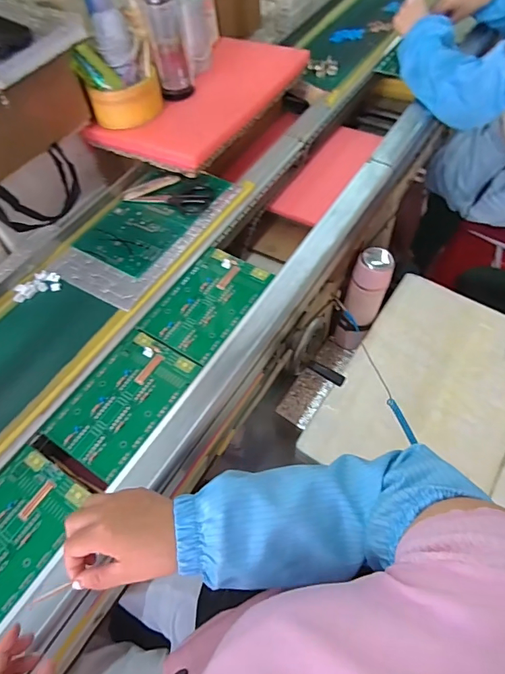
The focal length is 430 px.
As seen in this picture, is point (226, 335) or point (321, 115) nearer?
point (226, 335)

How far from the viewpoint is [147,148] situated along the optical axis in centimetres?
74.7

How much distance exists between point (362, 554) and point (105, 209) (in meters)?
0.64

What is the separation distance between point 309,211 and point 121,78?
1.285 feet

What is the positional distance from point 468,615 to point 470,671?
2.4cm

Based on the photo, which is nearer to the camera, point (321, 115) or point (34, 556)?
point (34, 556)

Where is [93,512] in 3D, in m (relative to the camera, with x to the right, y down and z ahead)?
(-0.139, 0.152, 0.369)

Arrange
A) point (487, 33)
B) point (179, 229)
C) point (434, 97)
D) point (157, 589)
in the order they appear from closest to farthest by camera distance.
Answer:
point (157, 589) < point (179, 229) < point (434, 97) < point (487, 33)

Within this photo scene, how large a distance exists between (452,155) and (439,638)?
1048mm

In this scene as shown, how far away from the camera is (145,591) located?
1.842 feet

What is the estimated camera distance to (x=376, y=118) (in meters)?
0.97

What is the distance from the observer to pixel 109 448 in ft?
1.68

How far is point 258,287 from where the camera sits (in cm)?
62.7

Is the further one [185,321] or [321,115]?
[321,115]

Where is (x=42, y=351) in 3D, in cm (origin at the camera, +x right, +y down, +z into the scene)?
(-29.1, 2.0, 58.8)

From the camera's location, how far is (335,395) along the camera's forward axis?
2.521ft

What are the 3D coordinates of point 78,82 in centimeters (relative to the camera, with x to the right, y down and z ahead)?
(-28.6, -41.7, 70.7)

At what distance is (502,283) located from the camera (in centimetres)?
134.0

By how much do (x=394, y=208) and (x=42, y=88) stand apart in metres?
0.68

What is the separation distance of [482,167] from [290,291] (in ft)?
2.16

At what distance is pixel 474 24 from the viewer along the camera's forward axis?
0.99m

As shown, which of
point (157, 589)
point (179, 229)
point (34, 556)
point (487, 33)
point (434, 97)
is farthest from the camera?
point (487, 33)

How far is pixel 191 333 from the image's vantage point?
0.59m
